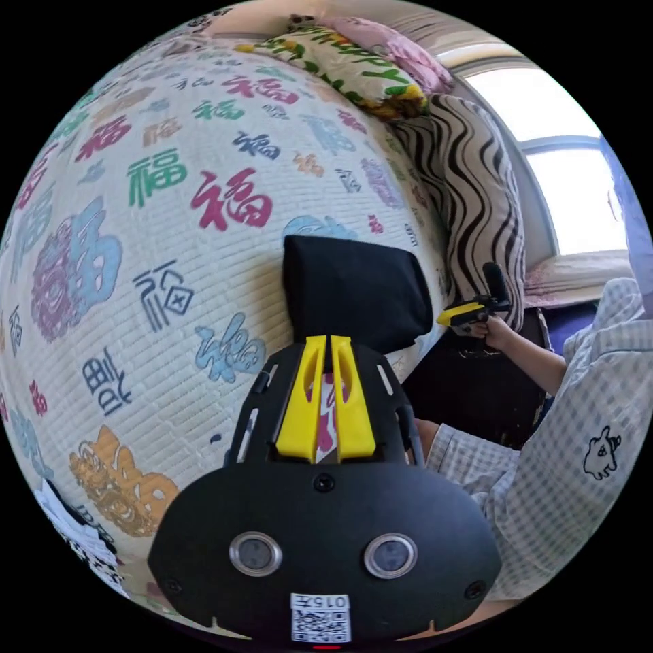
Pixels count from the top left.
- the surface at (353, 178) camera range: 14.7 in.
- range the surface at (441, 261) to the surface at (247, 356): 29.4 in.
- camera-to-surface at (441, 261) distance: 25.2 in.
- the surface at (247, 356) z-depth: 9.7 in.
- the surface at (238, 202) distance from lens: 9.0 in.
- straight-line distance the surface at (241, 392) to the surface at (353, 178): 20.1 in.
- distance from camera to the surface at (303, 298): 10.0 in.
- the surface at (241, 392) distance from lens: 9.4 in.
